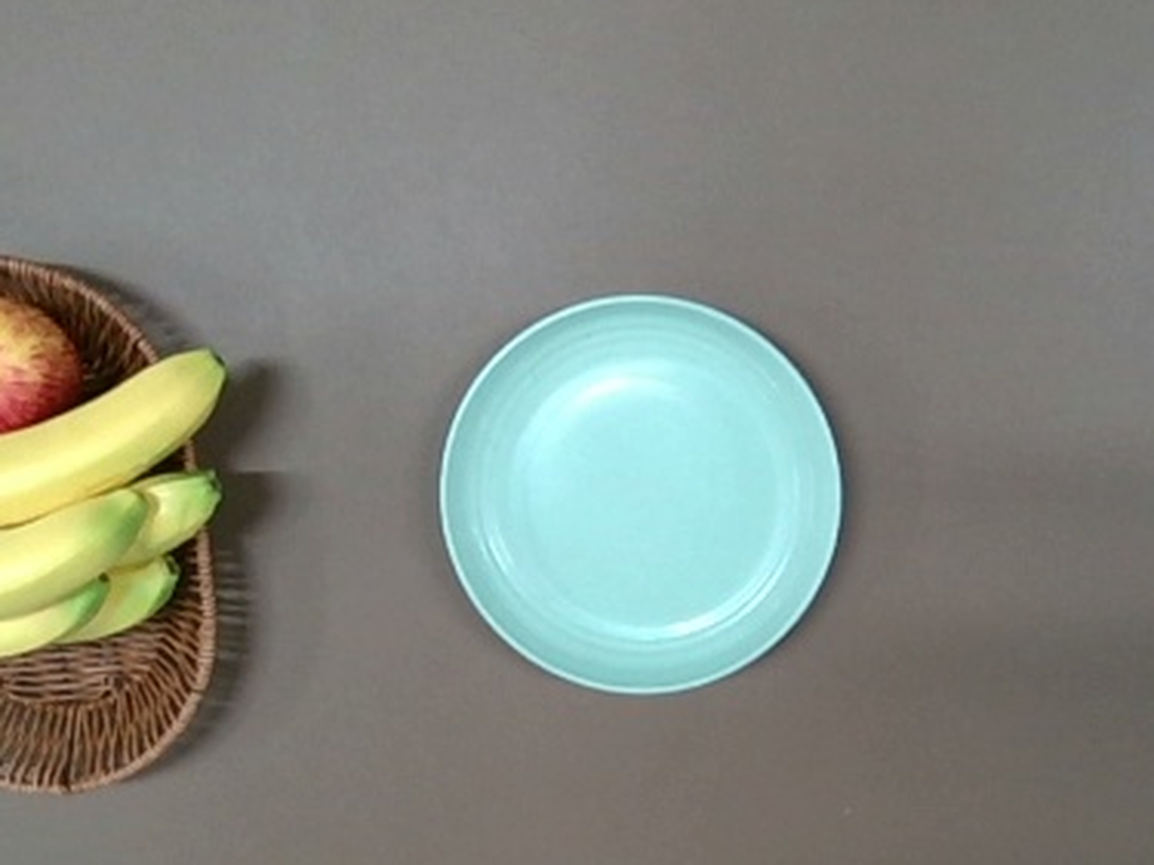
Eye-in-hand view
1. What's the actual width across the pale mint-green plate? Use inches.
~7.8 in
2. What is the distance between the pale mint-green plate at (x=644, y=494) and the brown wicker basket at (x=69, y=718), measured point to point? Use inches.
~13.3 in
